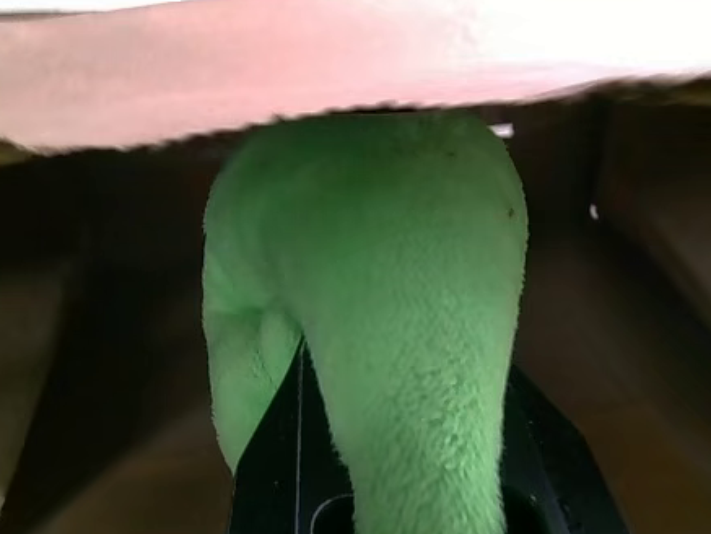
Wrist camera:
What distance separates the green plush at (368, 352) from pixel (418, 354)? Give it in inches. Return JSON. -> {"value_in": 0.2}
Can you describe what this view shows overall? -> A soft, fuzzy green item fills the middle of the view, partly covering a black gripper at the bottom. A pale pink, fuzzy-edged band runs across the top. The background is dark and brownish, so little else can be made out.
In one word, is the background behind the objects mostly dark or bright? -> Dark
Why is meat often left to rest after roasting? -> To help it keep its juices
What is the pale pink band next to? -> It is next to the top of the fuzzy green item.
